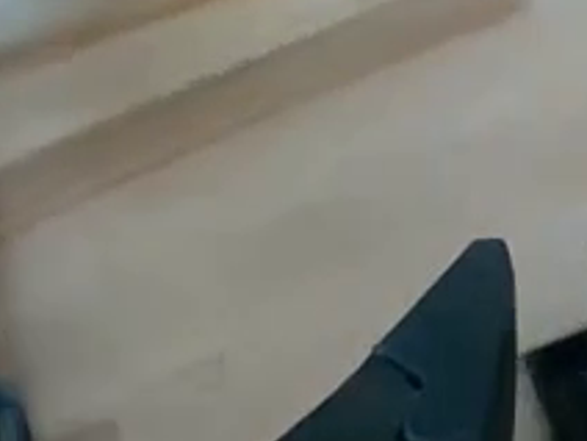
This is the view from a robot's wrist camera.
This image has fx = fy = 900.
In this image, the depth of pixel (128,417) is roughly 295 mm.
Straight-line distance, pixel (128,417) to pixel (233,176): 80 mm.
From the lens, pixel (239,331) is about 290 mm away.
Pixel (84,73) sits 328 mm from the camera.
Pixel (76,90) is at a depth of 327 mm.
